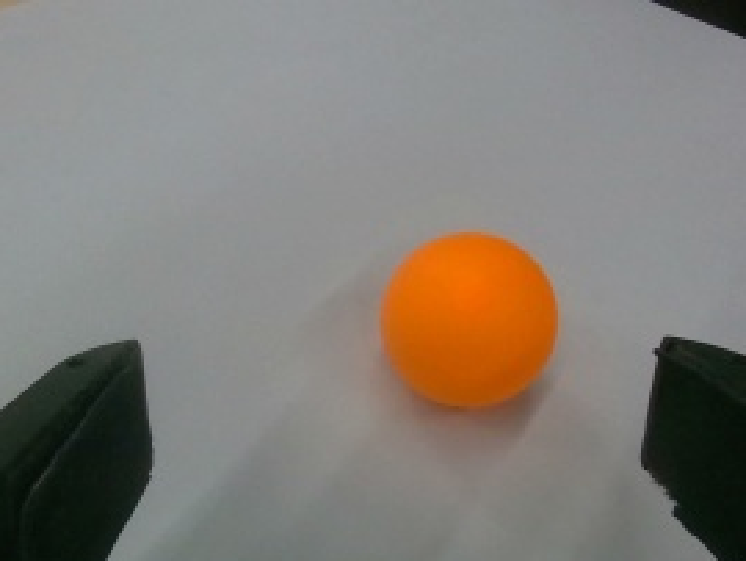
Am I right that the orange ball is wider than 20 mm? Yes.
